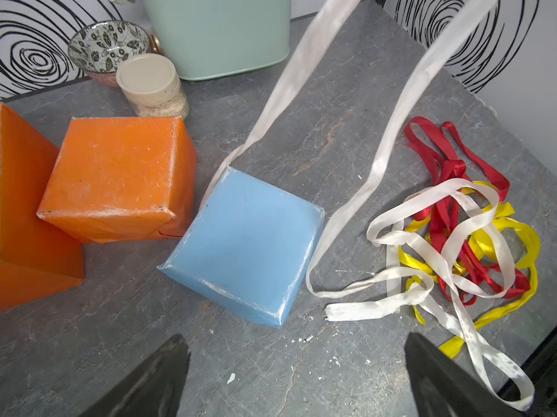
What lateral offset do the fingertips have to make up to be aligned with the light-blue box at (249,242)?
Looks like 5cm to the left.

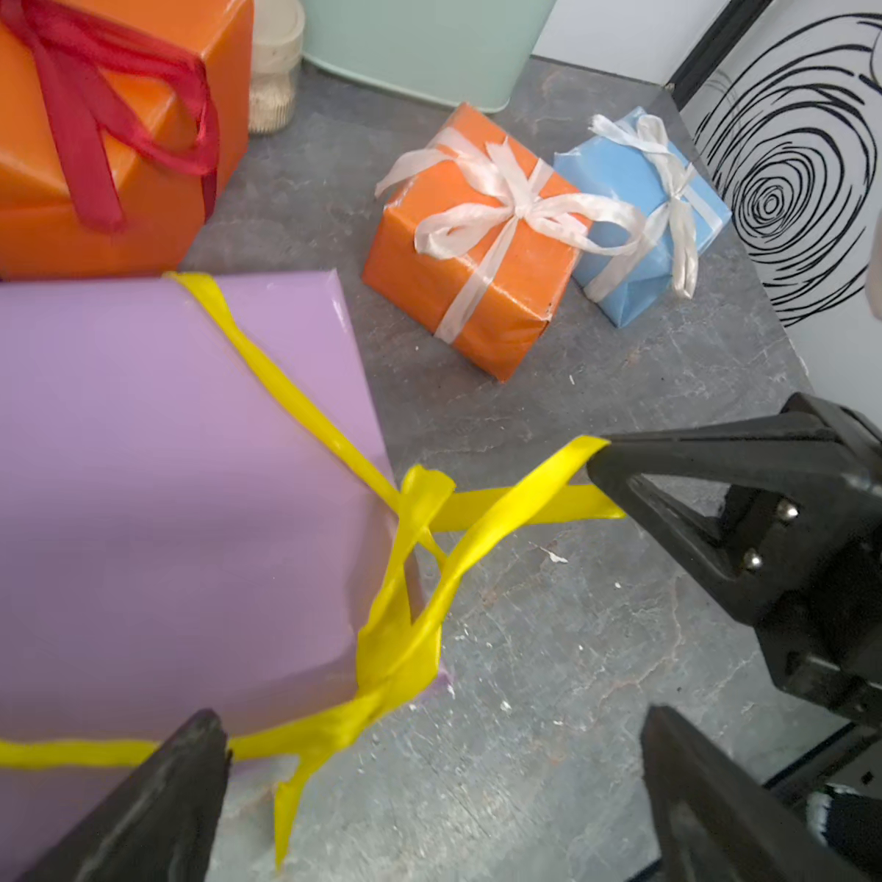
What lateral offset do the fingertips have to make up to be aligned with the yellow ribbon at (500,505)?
Looks like 3cm to the right.

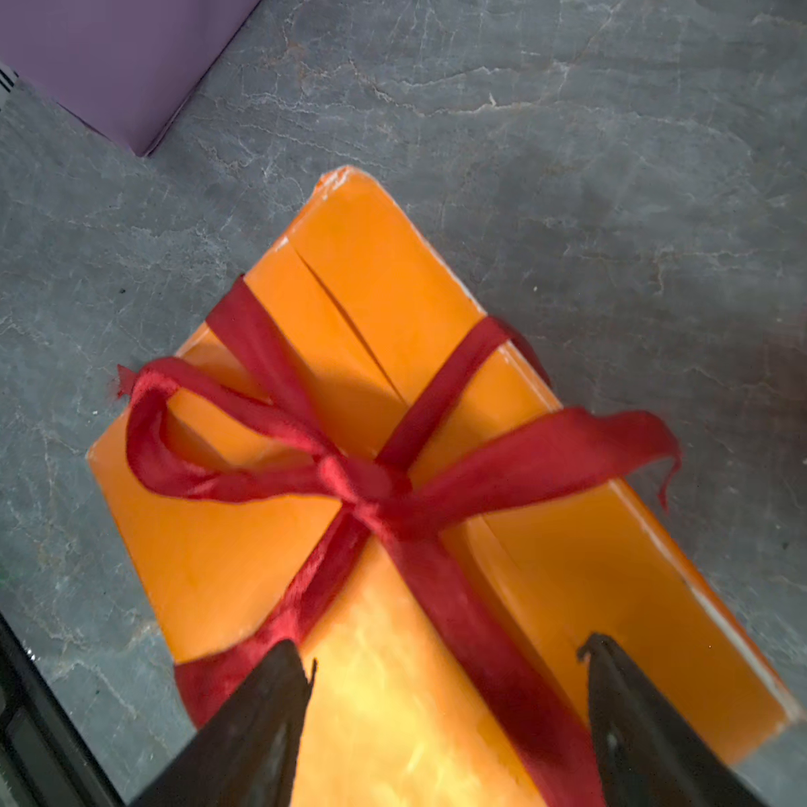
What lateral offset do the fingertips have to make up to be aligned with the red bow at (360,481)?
Looks like 2cm to the left.

